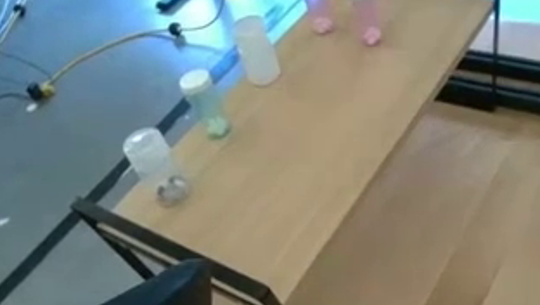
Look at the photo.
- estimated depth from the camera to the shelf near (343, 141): 0.48 metres
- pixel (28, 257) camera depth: 1.99 metres
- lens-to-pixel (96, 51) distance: 2.92 metres
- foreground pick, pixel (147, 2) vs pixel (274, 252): pixel (274, 252)
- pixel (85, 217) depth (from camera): 0.47 metres
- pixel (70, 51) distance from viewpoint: 3.00 metres
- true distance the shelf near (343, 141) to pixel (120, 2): 3.01 metres
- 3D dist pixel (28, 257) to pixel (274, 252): 1.80 metres
